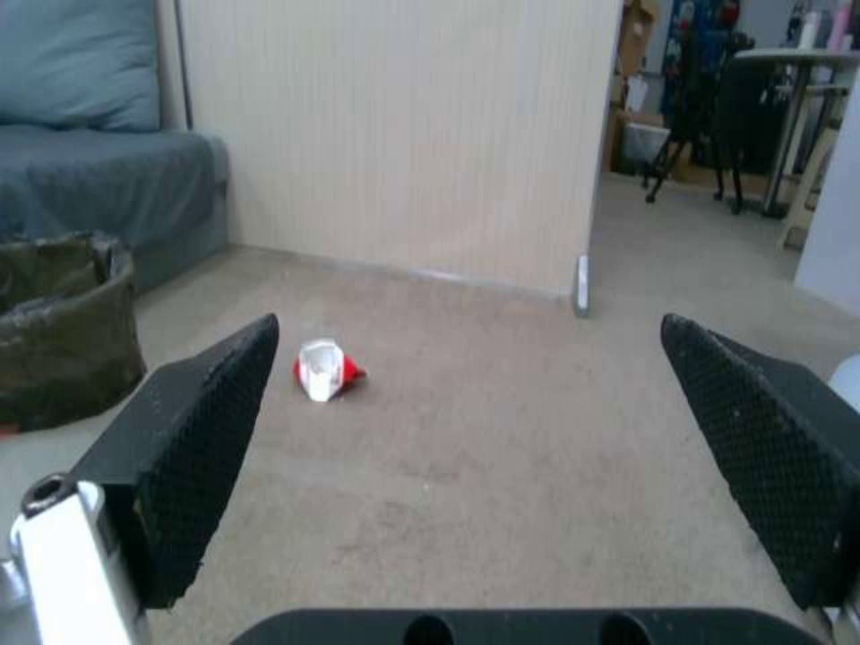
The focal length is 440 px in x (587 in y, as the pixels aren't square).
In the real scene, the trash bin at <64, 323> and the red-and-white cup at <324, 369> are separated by 42.9 centimetres, point to point.
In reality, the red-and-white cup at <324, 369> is 10.2 centimetres wide.
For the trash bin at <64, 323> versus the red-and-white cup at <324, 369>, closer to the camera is the trash bin.
